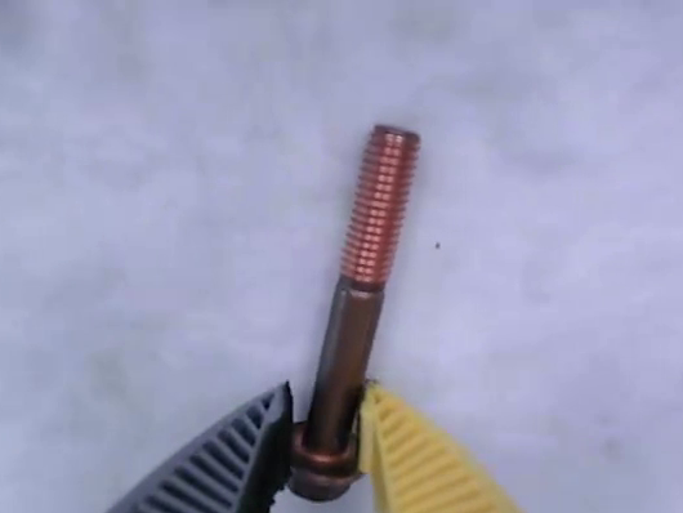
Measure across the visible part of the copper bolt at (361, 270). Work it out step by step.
Real size ~ 7.6 cm
Endpoints: (317, 500), (389, 127)
Size in the image = sqrt((389 - 317)**2 + (500 - 127)**2) = 380 px
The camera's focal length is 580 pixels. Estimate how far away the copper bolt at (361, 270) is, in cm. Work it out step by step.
Depth = focal length * real size / size in the image = 580 * 7.6 / 380 = 11.6 cm
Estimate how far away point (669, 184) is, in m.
0.113
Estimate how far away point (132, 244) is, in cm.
13.0
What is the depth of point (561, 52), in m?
0.107
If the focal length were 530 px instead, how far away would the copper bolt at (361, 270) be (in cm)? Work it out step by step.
Depth = focal length * real size / size in the image = 530 * 7.6 / 380 = 10.6 cm
